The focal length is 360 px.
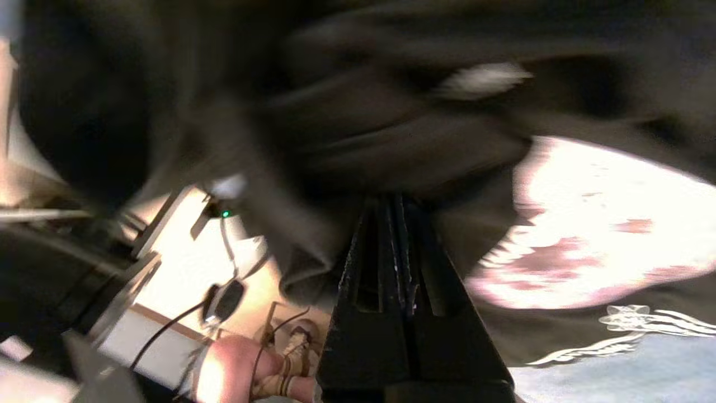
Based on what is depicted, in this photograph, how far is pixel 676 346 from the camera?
10.47 inches

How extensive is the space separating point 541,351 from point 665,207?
0.424 feet

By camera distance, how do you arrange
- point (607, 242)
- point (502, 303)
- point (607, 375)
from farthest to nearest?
point (607, 375) → point (502, 303) → point (607, 242)

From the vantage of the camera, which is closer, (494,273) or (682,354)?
(494,273)

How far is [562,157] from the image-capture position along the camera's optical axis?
13.2 centimetres

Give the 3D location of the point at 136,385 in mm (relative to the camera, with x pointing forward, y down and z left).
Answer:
(328, 165, 202)

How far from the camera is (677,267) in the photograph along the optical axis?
0.524 ft

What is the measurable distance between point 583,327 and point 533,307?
0.103 ft

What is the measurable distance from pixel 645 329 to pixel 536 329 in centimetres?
5.6

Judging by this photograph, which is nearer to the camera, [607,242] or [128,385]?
[607,242]

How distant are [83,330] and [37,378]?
0.074 metres

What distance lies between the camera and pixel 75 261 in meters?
0.397

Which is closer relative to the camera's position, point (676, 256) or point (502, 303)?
point (676, 256)

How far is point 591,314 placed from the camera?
7.99 inches

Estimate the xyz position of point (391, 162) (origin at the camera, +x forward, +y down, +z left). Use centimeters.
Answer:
(12.8, -1.5, -1.2)

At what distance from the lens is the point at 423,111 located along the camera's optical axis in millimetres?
118

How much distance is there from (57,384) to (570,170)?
39.7 cm

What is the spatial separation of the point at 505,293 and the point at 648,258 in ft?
0.234

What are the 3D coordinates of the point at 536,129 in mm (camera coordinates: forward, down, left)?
(120, -25, -60)

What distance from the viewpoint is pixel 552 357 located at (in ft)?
0.754

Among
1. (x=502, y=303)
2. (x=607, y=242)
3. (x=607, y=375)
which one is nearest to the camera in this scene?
(x=607, y=242)

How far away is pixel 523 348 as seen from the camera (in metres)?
0.230

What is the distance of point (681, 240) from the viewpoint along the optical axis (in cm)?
14.6
